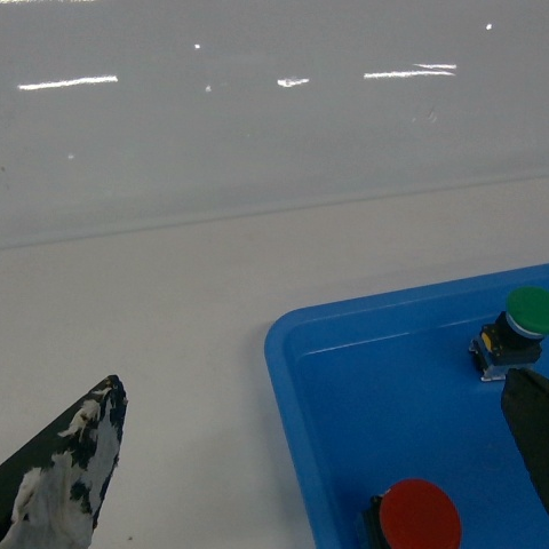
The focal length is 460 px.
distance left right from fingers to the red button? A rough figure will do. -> right by 2 in
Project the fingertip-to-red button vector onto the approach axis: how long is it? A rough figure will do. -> 2 in
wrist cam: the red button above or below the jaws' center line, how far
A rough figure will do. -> down by 5 in
